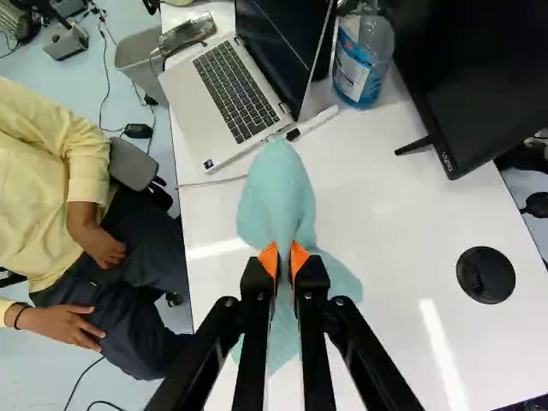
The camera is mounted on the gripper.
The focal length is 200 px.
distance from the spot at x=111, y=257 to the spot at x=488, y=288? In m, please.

about 0.814 m

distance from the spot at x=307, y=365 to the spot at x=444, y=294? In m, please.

about 0.340 m

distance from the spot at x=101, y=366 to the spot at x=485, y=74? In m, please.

about 1.913 m

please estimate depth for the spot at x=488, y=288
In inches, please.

about 12.2 in

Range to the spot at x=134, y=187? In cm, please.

about 53.7 cm

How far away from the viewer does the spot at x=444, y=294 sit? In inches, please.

about 12.5 in

